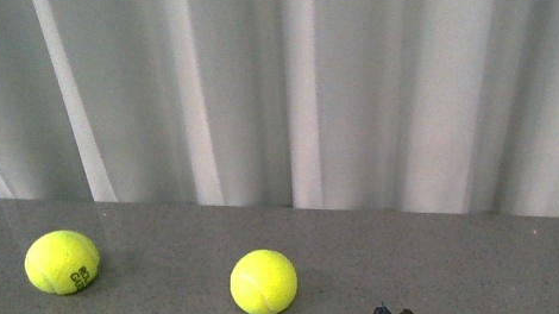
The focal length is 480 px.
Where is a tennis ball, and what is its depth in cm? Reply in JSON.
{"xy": [62, 261], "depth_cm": 49.7}
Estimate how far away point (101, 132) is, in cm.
64.0
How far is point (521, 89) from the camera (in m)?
0.626
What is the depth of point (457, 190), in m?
0.672
